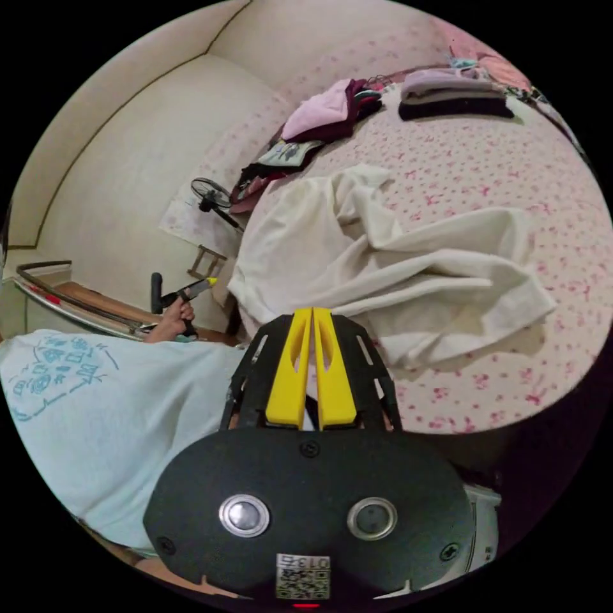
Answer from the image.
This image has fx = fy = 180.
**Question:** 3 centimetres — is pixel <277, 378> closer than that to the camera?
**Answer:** no

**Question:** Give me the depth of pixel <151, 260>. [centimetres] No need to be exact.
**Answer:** About 138 centimetres from the camera.

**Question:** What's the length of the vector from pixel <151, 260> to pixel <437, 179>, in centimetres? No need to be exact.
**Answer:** About 218 centimetres.

